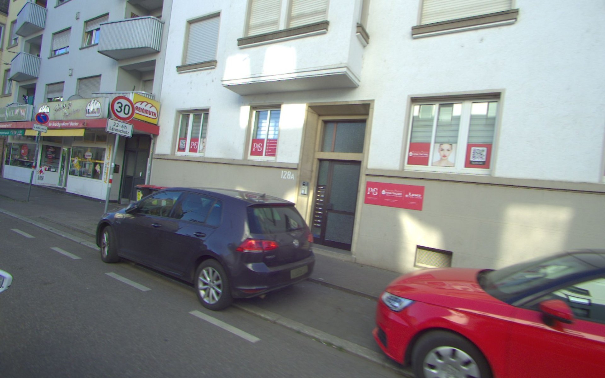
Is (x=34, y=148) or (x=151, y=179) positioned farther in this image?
(x=34, y=148)

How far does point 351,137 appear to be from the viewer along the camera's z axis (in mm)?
8167

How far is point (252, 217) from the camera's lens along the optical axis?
13.0 ft

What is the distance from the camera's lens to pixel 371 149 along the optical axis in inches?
288

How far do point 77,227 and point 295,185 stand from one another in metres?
5.56

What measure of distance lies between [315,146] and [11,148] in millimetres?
21194

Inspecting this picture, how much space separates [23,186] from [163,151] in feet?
42.1

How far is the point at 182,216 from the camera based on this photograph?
4348 mm

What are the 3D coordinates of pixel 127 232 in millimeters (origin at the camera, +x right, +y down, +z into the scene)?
(-2706, 523, 4778)

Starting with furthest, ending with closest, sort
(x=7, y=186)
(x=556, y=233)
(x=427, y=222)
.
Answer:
(x=7, y=186), (x=427, y=222), (x=556, y=233)

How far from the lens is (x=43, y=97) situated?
56.6 ft

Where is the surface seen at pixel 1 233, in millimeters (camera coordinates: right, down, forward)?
(-6312, 728, 6486)

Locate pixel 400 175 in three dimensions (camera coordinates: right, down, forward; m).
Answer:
(2.13, -0.47, 6.85)

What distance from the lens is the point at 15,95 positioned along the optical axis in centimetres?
1942

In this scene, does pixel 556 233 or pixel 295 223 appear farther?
pixel 556 233

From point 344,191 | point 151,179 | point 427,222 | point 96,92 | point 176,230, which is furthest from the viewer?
point 96,92

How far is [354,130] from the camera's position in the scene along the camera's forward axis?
26.8ft

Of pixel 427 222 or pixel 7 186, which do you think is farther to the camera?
pixel 7 186

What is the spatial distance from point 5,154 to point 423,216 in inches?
993

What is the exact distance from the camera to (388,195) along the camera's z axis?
23.0 ft

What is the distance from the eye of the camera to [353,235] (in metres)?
7.76

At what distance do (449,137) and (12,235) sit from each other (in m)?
9.59

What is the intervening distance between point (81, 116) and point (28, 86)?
1014cm
